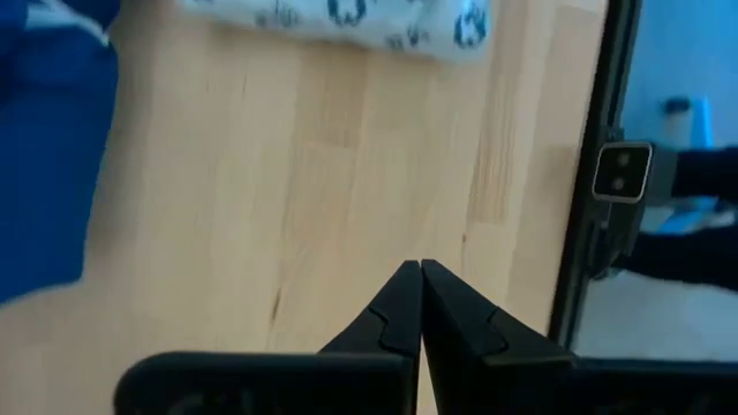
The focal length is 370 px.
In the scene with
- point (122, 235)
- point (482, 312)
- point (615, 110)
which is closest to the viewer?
point (482, 312)

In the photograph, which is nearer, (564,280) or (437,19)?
(437,19)

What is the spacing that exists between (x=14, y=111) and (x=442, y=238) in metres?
0.262

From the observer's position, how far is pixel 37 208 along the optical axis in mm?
188

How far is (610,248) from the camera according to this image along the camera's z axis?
0.978 ft

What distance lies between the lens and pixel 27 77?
171 mm

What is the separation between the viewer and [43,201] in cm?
19.1

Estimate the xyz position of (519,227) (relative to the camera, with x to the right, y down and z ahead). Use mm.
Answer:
(122, 14, 309)

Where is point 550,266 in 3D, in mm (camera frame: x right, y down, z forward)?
(153, 48, 319)

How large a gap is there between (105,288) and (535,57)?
1.181ft

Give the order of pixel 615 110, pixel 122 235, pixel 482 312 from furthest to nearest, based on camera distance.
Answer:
pixel 615 110 > pixel 122 235 > pixel 482 312

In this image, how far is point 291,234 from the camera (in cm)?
27.1

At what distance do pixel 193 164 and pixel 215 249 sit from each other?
0.199 feet

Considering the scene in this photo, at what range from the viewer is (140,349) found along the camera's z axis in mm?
257

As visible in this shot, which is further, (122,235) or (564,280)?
(564,280)

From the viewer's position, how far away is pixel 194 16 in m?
0.245

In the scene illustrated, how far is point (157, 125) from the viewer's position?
0.246 meters

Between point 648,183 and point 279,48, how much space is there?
276 mm

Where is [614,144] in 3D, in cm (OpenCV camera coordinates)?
(18.8, -5.2, 28.8)

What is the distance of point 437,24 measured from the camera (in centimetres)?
25.6

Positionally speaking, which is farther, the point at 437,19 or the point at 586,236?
the point at 586,236

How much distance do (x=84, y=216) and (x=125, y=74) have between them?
95 millimetres

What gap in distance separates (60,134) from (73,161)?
1.7 centimetres
